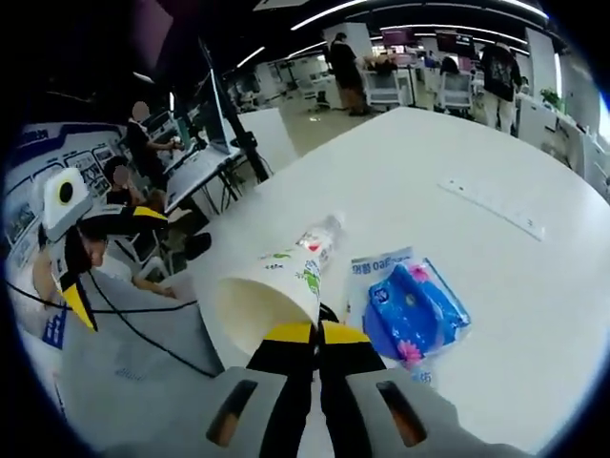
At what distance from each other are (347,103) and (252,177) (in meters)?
2.566

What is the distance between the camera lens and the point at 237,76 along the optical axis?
3.968 metres

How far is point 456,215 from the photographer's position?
1.093ft

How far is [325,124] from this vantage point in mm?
3242

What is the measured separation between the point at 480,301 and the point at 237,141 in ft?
2.567

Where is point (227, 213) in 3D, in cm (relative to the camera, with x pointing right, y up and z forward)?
(-26.7, 6.0, 57.5)

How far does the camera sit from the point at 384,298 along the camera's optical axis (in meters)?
0.259

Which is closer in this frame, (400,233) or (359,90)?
(400,233)

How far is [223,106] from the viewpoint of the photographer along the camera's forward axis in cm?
51.1

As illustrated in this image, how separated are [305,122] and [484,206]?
4.031 metres

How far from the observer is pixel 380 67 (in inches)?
74.15

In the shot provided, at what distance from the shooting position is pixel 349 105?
10.415 ft

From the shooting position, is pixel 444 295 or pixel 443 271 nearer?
pixel 444 295

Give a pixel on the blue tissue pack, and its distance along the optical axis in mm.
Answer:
[415,310], 228 mm

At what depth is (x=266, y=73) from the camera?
4.237 metres

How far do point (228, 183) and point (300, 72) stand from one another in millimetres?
4706

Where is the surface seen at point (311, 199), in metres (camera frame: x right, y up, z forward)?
(-0.008, 0.081, 0.490)

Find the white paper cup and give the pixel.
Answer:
[272, 298]

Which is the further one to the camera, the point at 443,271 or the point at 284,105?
the point at 284,105
